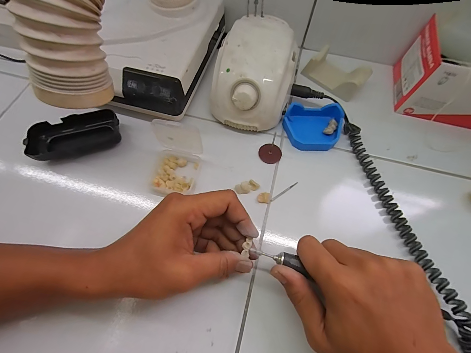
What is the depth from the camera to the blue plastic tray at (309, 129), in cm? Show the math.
Edges: (282, 125), (342, 125)
Actual size parallel to the image plane ~ 8.3 cm
Size in pixels = 342 - 282 = 60 px
Focal length ~ 230 px
Distance = focal length * actual size / size in pixels = 230 * 8.3 / 60 = 31.8 cm
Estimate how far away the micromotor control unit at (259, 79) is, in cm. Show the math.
Edges: (251, 14), (251, 131)
Actual size parallel to the image plane ~ 16.1 cm
Size in pixels = 131 - 14 = 117 px
Distance = focal length * actual size / size in pixels = 230 * 16.1 / 117 = 31.6 cm
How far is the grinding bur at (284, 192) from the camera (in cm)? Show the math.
Edges: (270, 201), (298, 182)
Actual size parallel to the image plane ~ 4.2 cm
Size in pixels = sqrt((298 - 270)**2 + (201 - 182)**2) = 34 px
Distance = focal length * actual size / size in pixels = 230 * 4.2 / 34 = 28.4 cm
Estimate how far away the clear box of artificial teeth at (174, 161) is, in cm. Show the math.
Edges: (177, 122), (177, 192)
Actual size parallel to the image plane ~ 8.3 cm
Size in pixels = 192 - 122 = 70 px
Distance = focal length * actual size / size in pixels = 230 * 8.3 / 70 = 27.3 cm
